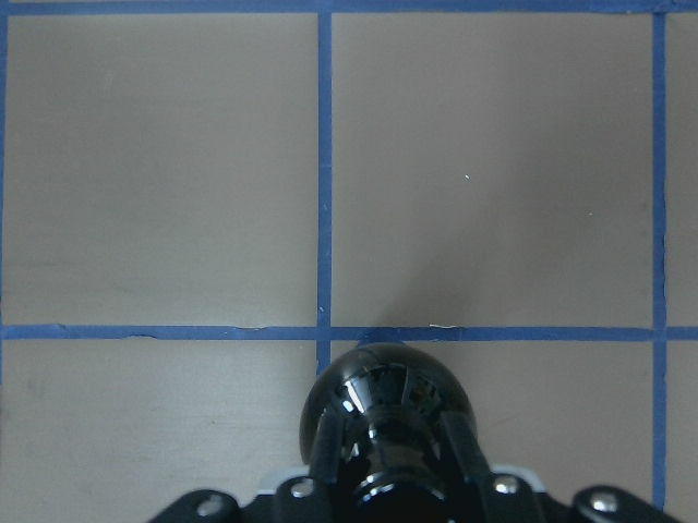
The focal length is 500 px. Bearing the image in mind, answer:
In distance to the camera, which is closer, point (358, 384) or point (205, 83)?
point (358, 384)

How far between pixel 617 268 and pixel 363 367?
0.249 m

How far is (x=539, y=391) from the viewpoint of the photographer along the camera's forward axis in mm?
364

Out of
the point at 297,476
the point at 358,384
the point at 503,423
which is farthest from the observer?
the point at 503,423

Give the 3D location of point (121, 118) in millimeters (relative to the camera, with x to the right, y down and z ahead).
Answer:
(-172, -105, 373)

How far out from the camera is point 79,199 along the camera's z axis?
0.372m

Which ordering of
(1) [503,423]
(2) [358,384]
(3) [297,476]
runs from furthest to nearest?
(1) [503,423]
(2) [358,384]
(3) [297,476]

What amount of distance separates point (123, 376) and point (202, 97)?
0.699ft

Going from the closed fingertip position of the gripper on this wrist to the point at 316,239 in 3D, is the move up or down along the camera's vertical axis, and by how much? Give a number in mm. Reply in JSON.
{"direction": "up", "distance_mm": 74}

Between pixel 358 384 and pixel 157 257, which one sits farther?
pixel 157 257

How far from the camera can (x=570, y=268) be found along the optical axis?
1.200 ft

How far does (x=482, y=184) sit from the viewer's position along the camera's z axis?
14.48 inches

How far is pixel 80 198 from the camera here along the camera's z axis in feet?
1.221

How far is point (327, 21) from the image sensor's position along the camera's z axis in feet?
1.220

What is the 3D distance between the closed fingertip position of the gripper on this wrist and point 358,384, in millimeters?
41

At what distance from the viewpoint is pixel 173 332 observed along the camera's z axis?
0.369 metres

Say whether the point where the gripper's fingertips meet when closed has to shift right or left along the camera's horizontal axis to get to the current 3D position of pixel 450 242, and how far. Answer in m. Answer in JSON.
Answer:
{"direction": "right", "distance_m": 0.059}

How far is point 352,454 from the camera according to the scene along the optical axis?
148mm

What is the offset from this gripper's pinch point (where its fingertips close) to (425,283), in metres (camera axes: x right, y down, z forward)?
(0.041, -0.042, 0.207)

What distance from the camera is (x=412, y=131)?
369mm

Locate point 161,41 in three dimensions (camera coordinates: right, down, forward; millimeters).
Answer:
(-142, -162, 373)

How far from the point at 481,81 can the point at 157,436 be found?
352 millimetres

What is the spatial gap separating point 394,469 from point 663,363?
316 mm

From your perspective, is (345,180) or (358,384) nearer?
(358,384)

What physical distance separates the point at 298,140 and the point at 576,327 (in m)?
0.244

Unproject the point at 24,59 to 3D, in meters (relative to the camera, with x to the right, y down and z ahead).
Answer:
(-0.246, -0.151, 0.375)

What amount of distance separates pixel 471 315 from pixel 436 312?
0.025 meters
